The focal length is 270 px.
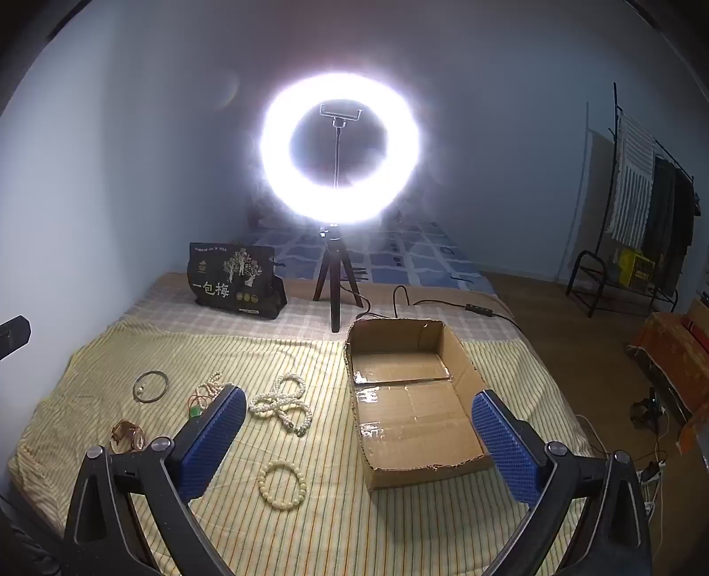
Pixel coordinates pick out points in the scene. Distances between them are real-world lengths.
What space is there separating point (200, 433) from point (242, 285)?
507mm

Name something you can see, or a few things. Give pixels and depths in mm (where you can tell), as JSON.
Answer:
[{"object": "open cardboard box", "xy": [412, 399], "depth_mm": 379}, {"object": "clothes rack", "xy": [643, 213]}, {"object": "pearl necklace", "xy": [284, 406]}, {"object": "cream bead bracelet", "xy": [282, 485]}]

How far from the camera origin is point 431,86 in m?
1.25

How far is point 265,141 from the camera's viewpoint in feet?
1.28

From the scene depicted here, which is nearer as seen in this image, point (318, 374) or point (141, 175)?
point (318, 374)

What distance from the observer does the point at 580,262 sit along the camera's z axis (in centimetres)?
154.6

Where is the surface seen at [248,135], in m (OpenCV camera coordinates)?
(-0.512, -0.821, 1.041)

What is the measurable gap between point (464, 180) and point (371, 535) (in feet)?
6.10

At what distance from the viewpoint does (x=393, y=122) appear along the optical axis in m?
0.38

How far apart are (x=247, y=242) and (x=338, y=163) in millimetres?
770

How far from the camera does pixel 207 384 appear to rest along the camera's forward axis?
14.80 inches

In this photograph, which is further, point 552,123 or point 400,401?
point 552,123

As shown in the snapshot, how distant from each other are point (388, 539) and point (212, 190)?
3.684ft

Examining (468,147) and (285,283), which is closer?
(285,283)

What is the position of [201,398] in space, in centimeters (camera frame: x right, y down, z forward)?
(-23.4, 13.7, 35.0)

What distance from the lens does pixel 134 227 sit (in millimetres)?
524

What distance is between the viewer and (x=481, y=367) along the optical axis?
44.0 cm

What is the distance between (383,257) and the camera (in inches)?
38.38
